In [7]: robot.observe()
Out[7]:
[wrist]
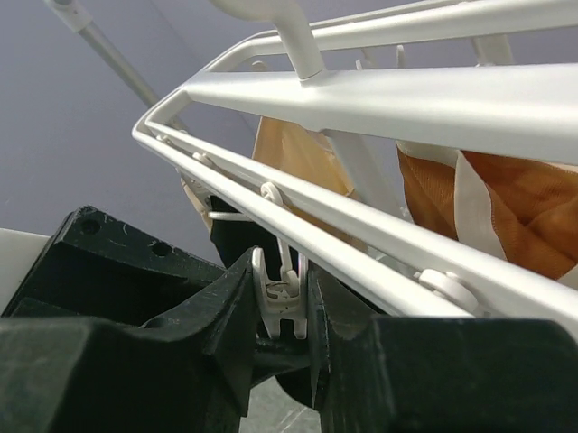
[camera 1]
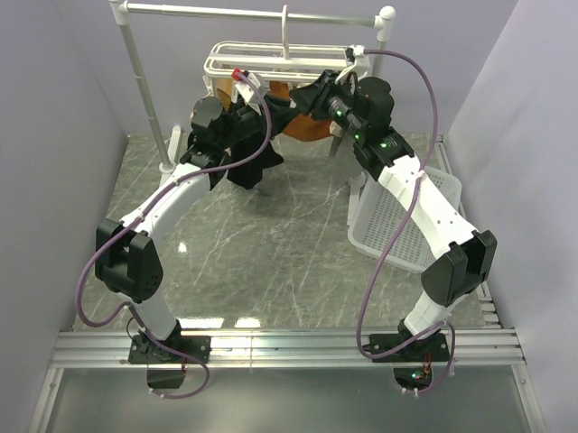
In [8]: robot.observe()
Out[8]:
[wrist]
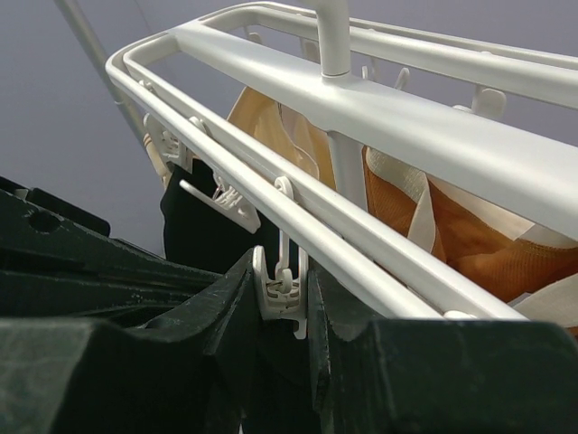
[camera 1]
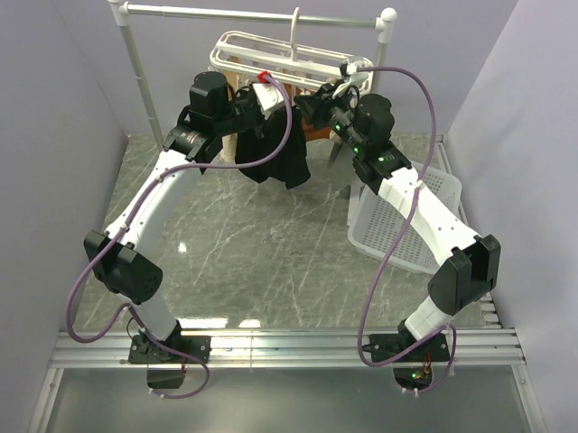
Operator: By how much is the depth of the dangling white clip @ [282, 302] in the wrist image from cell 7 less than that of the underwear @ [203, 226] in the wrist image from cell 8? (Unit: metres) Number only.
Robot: 0.094
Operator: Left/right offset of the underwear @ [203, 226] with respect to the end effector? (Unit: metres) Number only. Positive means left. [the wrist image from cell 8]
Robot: +0.056
